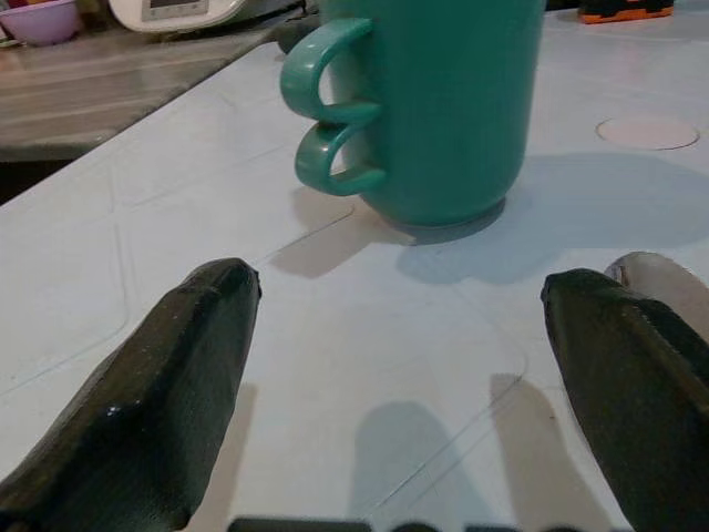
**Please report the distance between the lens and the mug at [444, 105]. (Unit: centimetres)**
15.0 cm.

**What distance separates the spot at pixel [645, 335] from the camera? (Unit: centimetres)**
6.9 cm.

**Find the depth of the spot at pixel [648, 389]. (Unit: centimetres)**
6.7 cm.

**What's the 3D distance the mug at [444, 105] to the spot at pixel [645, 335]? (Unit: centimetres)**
10.4 cm.

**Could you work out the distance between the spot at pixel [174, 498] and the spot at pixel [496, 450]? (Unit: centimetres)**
7.6 cm.

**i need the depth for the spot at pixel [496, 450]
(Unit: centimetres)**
10.8 cm.

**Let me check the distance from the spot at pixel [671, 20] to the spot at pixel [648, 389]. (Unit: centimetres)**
47.6 cm.

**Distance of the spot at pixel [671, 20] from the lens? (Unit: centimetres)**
40.2 cm.

